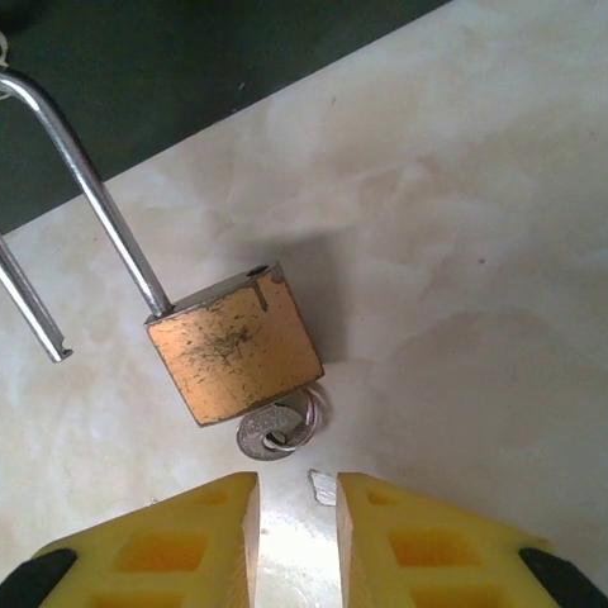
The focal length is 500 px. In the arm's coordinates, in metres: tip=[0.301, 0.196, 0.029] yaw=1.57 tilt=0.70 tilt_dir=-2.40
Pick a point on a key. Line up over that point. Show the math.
Key: at (274, 431)
Spot straight below the gripper: (340, 473)
Gap right in the picture ≈ -0.014 m
Gap up in the picture ≈ 0.009 m
Picture right, in the arm's axes = (cos(yaw), sin(yaw)) = (cos(1.57), sin(1.57)) = (0.001, 1.000)
Picture up, in the arm's axes = (-sin(yaw), cos(yaw)) = (-1.000, 0.001)
Move = gap right × picture right + gap up × picture up = -0.014 × (0.001, 1.000) + 0.009 × (-1.000, 0.001) = (-0.009, -0.014) m
New position = tip + move = (0.301, 0.196) + (-0.009, -0.014) = (0.292, 0.182) m
Distance to move = √((-0.009)² + (-0.014)²) = 0.017 m
Lined up to begin with (within 0.02 m)? 0.017 < 0.02, so yes
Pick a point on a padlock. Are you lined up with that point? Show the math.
Padlock: at (234, 355)
Spot straight below the gripper: (340, 473)
Gap right in the picture ≈ -0.014 m
Gap up in the picture ≈ 0.027 m
Picture right, in the arm's axes = (cos(yaw), sin(yaw)) = (cos(1.57), sin(1.57)) = (0.001, 1.000)
Picture up, in the arm's axes = (-sin(yaw), cos(yaw)) = (-1.000, 0.001)
Move = gap right × picture right + gap up × picture up = -0.014 × (0.001, 1.000) + 0.027 × (-1.000, 0.001) = (-0.027, -0.014) m
New position = tip + move = (0.301, 0.196) + (-0.027, -0.014) = (0.274, 0.182) m
Distance to move = √((-0.027)² + (-0.014)²) = 0.030 m
Lined up (within 0.02 m)? 0.030 ≥ 0.02, so no
